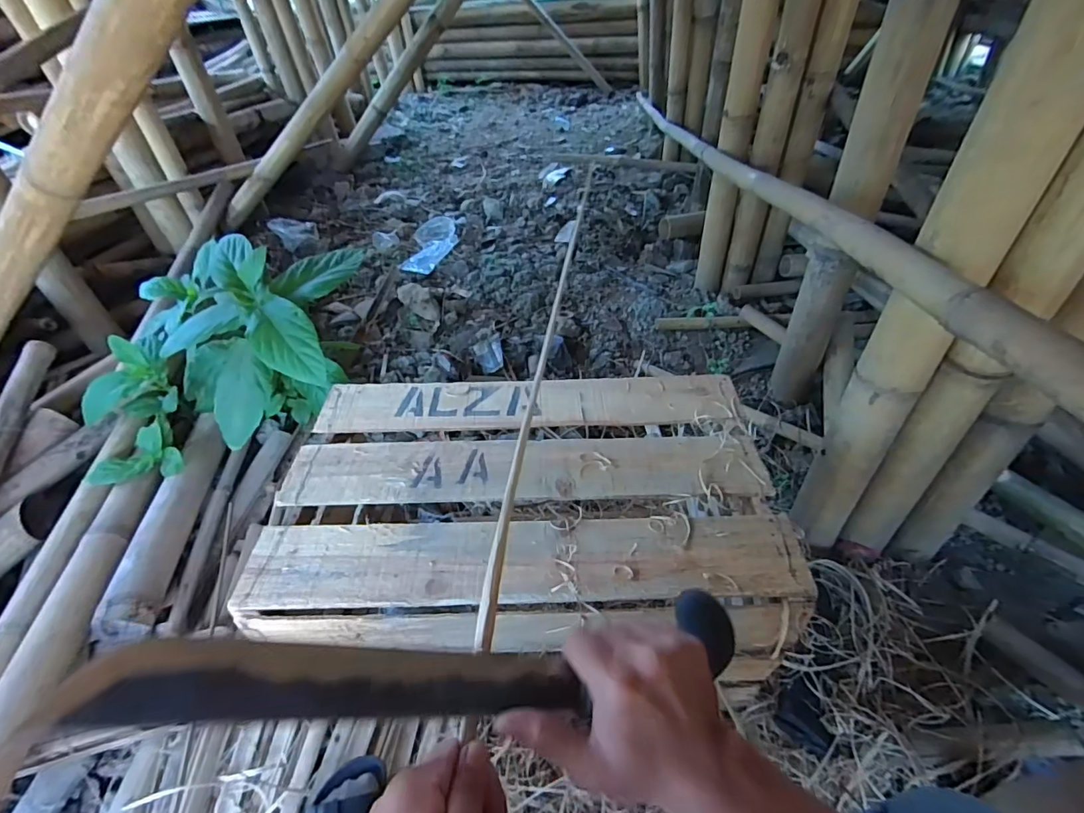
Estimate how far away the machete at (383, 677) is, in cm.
29.5
